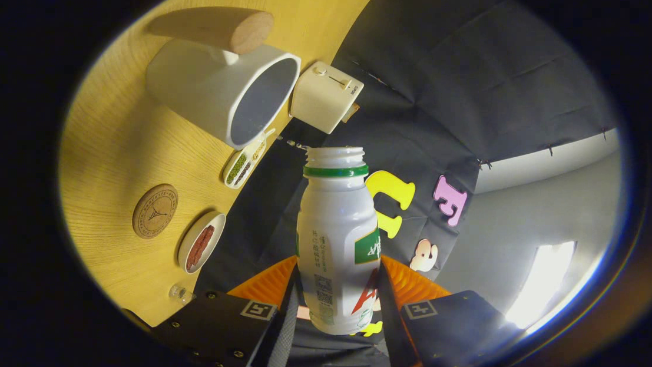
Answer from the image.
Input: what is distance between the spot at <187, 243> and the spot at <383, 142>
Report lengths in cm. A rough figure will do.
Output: 92 cm
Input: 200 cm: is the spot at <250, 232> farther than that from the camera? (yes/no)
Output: no
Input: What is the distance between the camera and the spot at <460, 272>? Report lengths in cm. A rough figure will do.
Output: 115 cm
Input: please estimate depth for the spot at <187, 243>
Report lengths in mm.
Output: 271 mm
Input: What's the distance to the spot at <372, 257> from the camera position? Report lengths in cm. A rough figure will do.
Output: 10 cm
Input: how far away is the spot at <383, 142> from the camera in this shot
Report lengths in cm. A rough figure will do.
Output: 92 cm
